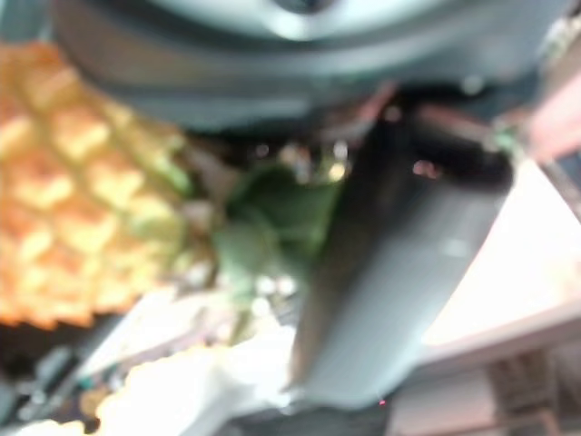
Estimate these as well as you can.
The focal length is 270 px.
Find the distance between the point at (27,63) and the camera. Answer in mm. Answer in JSON.
=> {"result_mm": 80}
What depth would a depth sensor at the camera report for the point at (338,382)? Answer in mm. Answer in JSON.
=> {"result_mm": 84}
Say the depth of the point at (8,115). Answer in mm. Answer in JSON.
=> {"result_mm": 74}
dist the point at (60,237) to the point at (338,382)? Answer in mm. Answer in JSON.
=> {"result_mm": 98}
